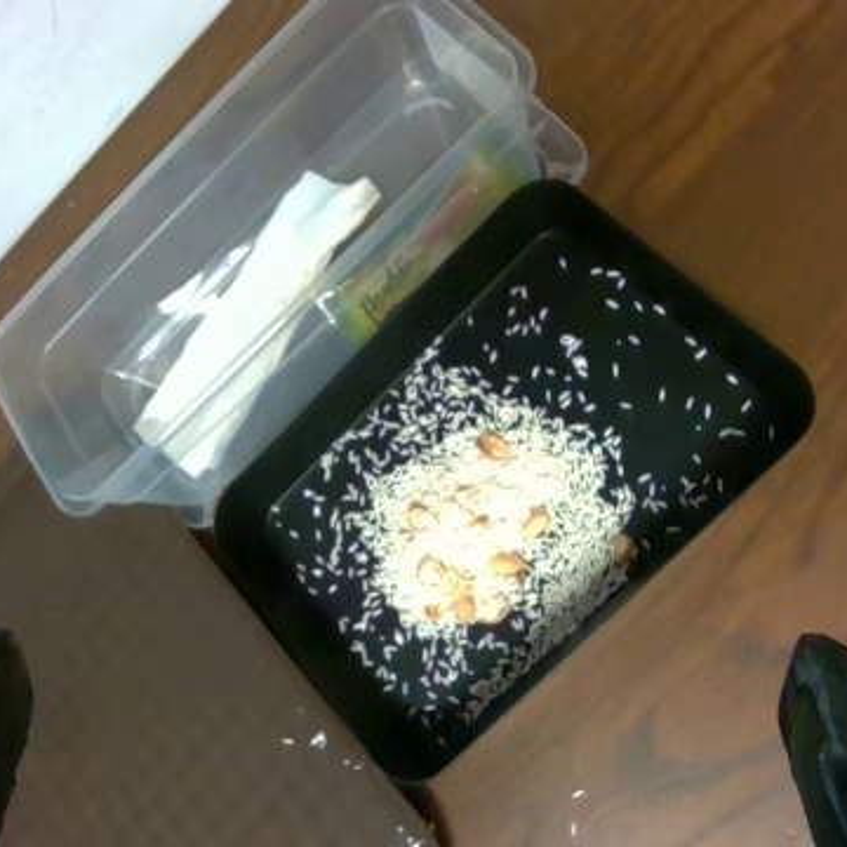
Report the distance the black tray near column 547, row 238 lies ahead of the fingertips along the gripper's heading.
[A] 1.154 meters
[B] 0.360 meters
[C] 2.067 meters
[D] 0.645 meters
B
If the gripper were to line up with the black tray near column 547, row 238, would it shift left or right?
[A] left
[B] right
B
